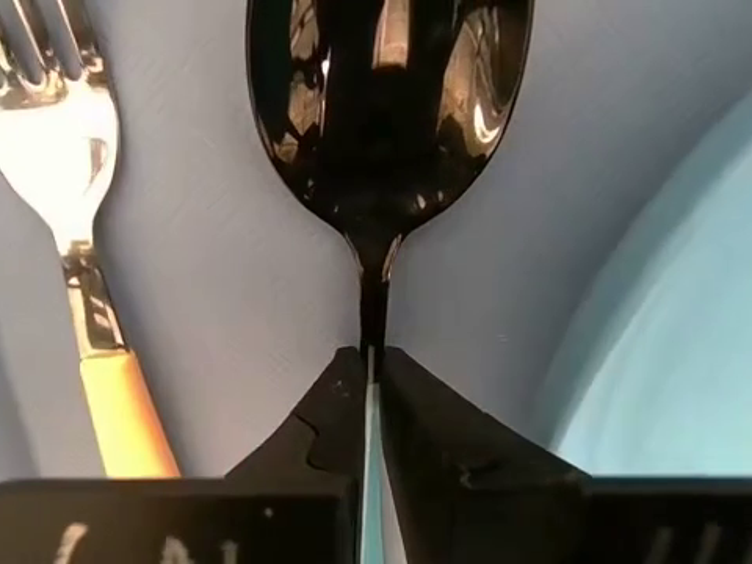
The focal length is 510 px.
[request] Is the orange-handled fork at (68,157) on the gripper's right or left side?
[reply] For the orange-handled fork at (68,157), it's left.
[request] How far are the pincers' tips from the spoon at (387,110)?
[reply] It's 54 millimetres.
